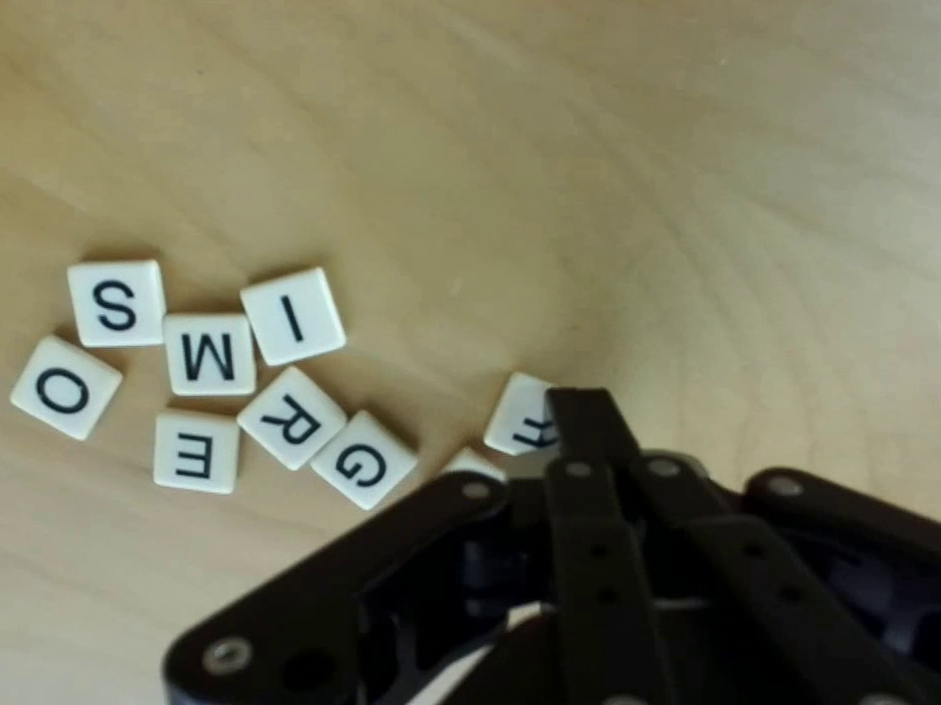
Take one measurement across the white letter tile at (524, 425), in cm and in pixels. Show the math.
Physical size ≈ 1.9 cm
Opposite edges: (512, 455), (543, 381)
Size in the image = √((543 - 512)² + (455 - 381)²) = 80 px
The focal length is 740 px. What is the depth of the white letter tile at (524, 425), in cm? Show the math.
Distance = focal length × physical size / size in the image = 740 × 1.9 / 80 = 17.6 cm
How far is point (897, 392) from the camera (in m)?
0.176
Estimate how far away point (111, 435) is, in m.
0.175
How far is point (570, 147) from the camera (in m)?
0.156
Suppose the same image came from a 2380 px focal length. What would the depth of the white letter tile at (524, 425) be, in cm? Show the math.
Distance = focal length × physical size / size in the image = 2380 × 1.9 / 80 = 56.5 cm
